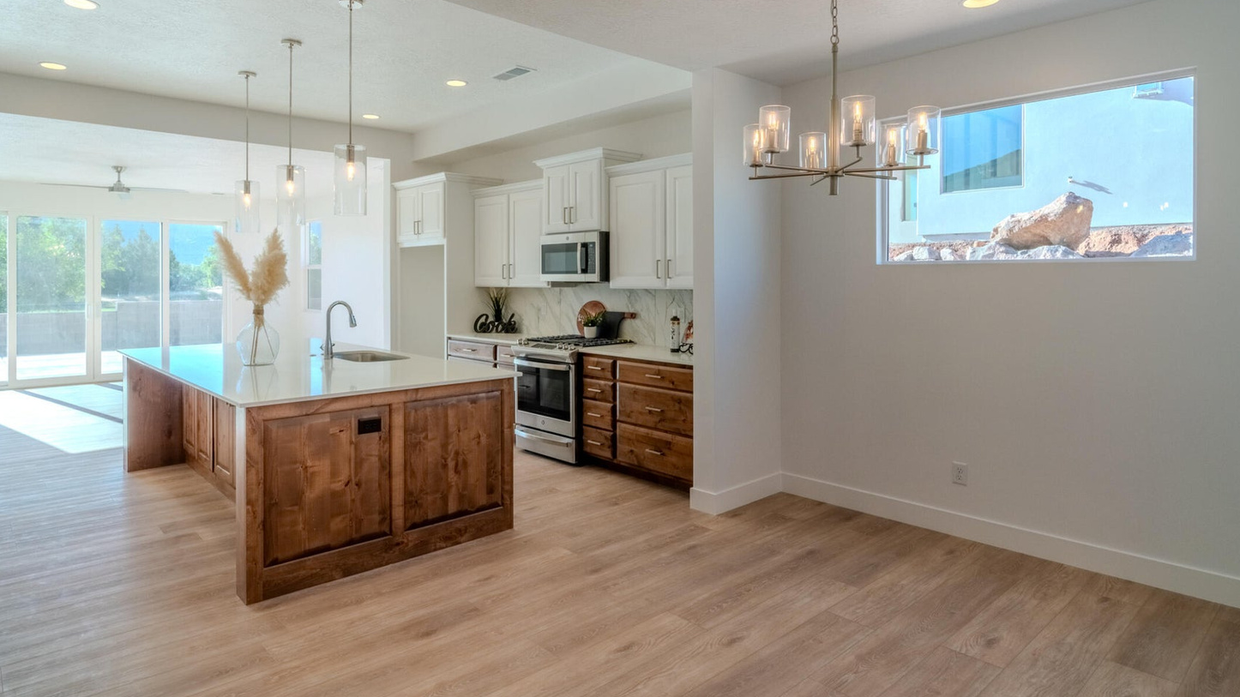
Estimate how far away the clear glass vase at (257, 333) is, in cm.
430.1
